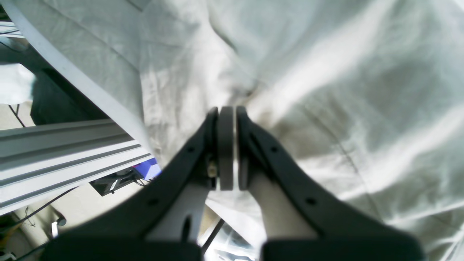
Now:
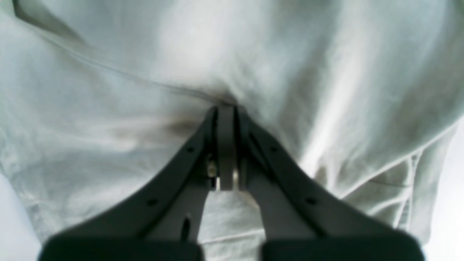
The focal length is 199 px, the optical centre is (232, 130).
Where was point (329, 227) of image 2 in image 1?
on the gripper
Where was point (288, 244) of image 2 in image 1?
on the gripper
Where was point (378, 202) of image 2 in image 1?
out of view
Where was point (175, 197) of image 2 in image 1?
on the gripper
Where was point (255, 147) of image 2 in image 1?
on the gripper
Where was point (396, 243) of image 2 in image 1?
on the gripper
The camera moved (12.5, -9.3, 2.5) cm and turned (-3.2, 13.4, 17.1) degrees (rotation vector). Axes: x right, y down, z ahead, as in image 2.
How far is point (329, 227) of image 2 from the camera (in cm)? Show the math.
Match in image 1: it moves with the camera, so can't triangulate
Estimated depth ≈ 4.8 cm
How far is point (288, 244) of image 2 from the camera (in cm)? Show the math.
Match in image 1: it moves with the camera, so can't triangulate
Estimated depth ≈ 3.7 cm
